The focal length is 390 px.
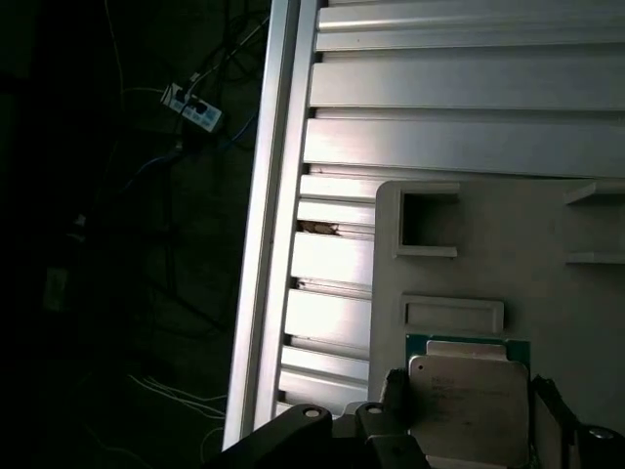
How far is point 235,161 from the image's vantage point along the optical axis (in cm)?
105.6

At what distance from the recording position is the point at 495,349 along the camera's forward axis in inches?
6.22

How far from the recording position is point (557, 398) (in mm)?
137

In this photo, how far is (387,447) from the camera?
100 mm

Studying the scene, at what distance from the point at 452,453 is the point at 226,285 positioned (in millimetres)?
950

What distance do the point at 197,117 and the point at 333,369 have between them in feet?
3.16

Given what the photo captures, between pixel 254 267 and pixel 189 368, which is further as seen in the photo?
pixel 189 368

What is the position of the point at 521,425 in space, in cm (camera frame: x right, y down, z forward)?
(7.8, 6.8, 14.2)

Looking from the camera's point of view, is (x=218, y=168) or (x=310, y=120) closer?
(x=310, y=120)

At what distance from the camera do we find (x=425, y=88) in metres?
0.24

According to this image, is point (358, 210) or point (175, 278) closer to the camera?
point (358, 210)

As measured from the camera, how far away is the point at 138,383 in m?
1.11

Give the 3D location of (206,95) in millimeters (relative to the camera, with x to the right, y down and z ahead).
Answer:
(-289, -407, 1070)

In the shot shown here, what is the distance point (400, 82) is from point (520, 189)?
10.0 cm

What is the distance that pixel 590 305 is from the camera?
0.20m

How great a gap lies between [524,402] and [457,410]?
0.98 inches

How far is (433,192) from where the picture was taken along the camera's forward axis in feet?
0.69

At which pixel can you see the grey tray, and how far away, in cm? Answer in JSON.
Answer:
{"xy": [488, 245], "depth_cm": 22.0}
